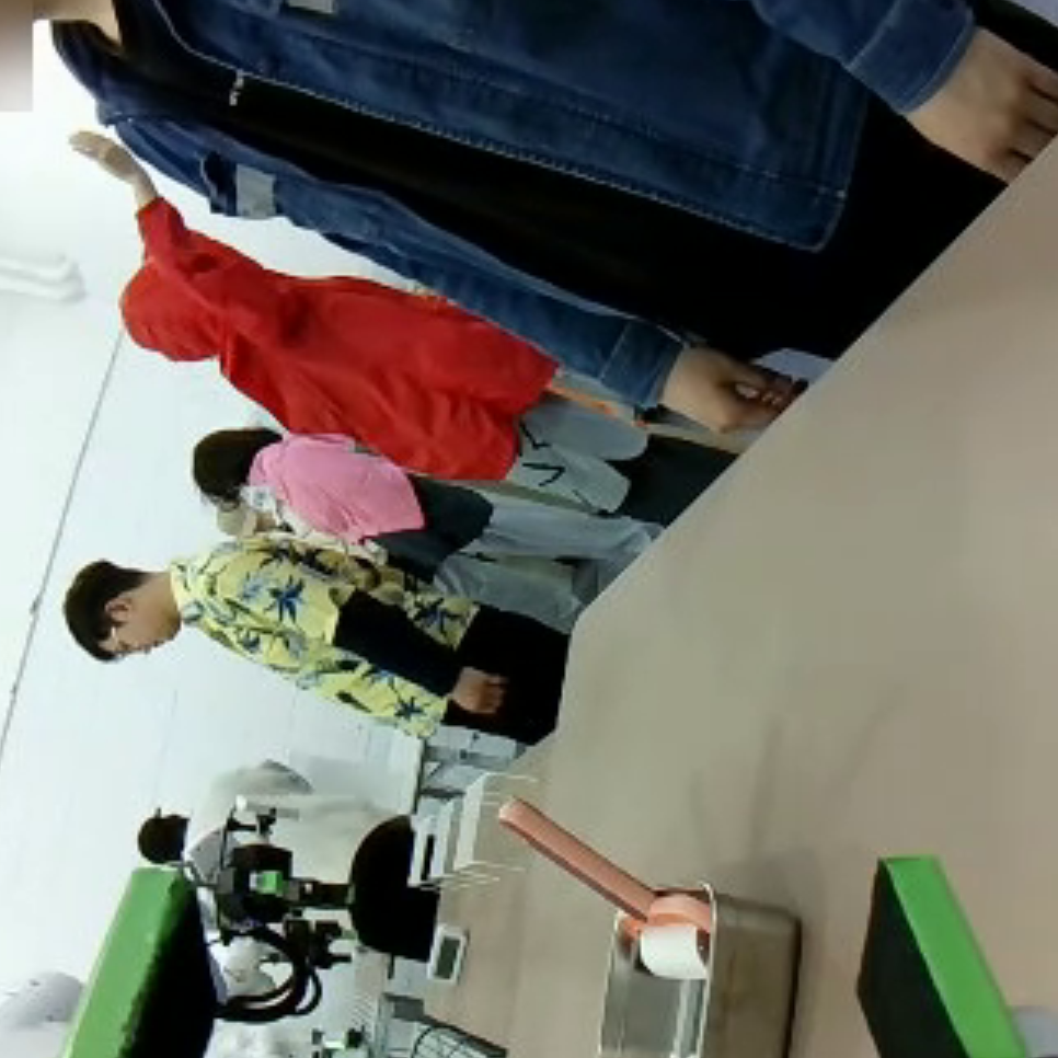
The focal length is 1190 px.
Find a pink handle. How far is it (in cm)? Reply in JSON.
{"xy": [612, 885], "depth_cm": 67.9}
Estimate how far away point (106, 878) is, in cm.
428.4
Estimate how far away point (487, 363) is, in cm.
241.5
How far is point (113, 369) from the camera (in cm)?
465.5
